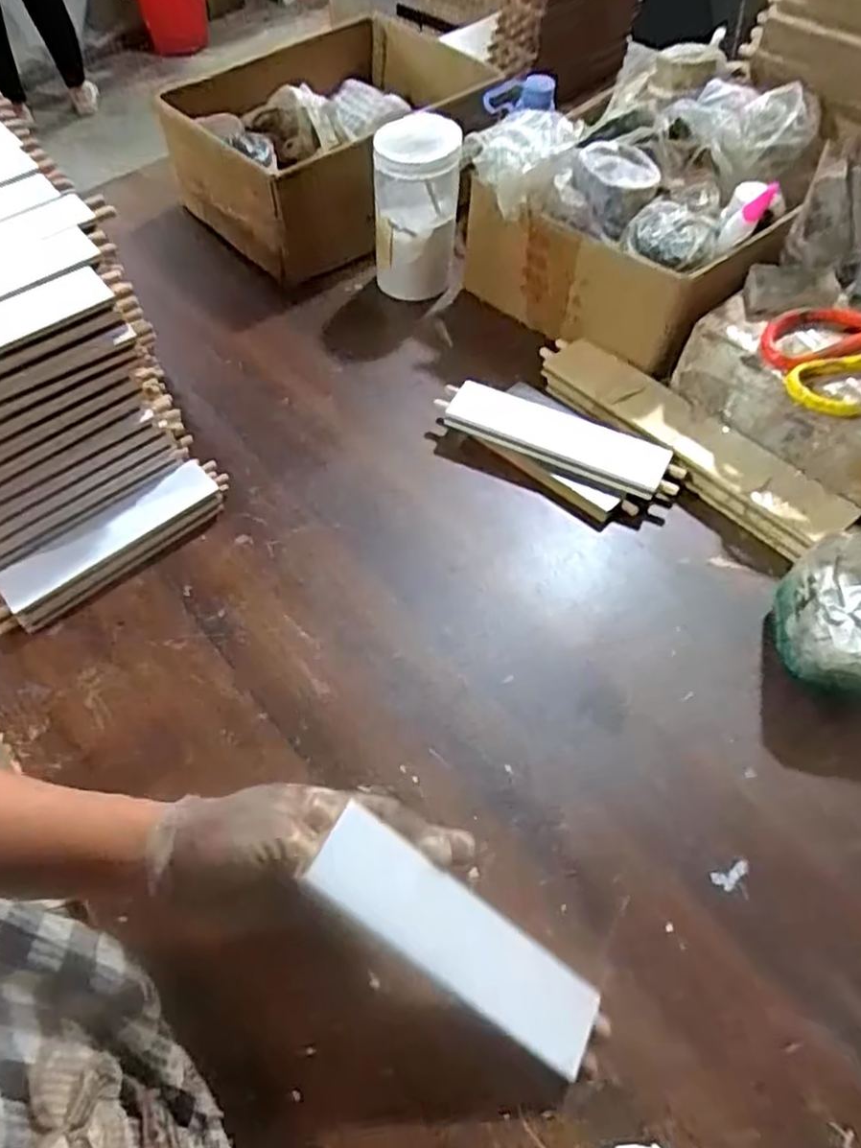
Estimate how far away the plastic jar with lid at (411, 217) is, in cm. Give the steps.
Edge pixels: (417, 111), (417, 302)
True size: about 19.8 cm
Apparent size = 302 - 111 = 191 px
Focal length: about 700 px
Distance from the camera = focal length * true size / apparent size = 700 * 19.8 / 191 = 72.6 cm
